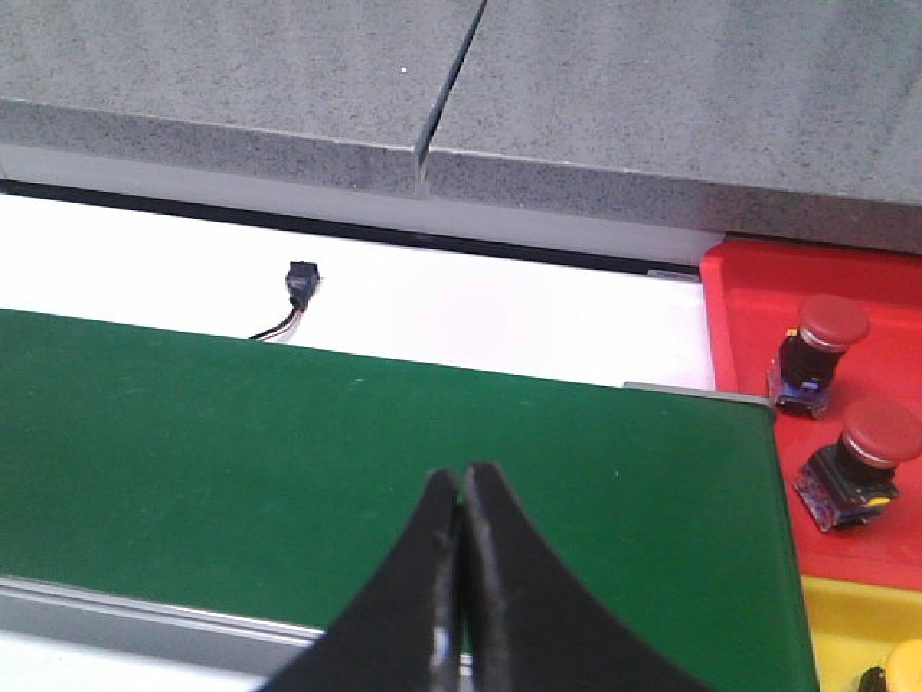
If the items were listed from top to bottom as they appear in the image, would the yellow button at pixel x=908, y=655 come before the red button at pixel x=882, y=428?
no
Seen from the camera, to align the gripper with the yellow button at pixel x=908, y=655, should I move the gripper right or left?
right
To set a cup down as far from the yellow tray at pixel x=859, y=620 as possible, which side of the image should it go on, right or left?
left
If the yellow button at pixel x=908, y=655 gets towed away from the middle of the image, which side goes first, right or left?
right
